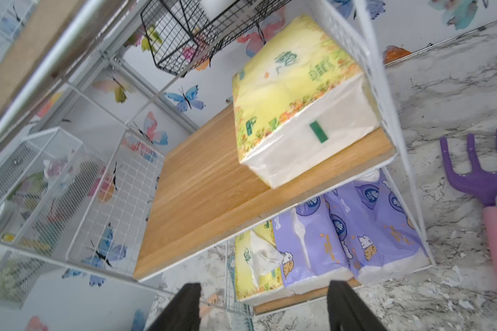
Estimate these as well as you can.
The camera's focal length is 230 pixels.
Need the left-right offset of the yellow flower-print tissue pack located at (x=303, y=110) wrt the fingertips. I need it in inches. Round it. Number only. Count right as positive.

+1

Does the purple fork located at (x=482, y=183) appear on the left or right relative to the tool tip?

right

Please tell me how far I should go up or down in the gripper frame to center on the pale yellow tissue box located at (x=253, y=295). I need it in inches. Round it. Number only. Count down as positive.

+10

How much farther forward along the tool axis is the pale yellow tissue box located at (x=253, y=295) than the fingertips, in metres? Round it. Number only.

0.19

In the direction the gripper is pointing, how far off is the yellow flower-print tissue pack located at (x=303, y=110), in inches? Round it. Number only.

3

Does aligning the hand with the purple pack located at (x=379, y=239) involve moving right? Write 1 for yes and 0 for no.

1

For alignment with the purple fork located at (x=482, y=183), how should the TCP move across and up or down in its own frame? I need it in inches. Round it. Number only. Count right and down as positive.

+12, +3

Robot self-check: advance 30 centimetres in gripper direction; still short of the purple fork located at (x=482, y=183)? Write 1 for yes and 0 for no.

0

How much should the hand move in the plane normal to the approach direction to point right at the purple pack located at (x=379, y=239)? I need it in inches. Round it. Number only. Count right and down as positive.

+6, +5

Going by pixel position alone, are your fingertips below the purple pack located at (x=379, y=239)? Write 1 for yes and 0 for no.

1

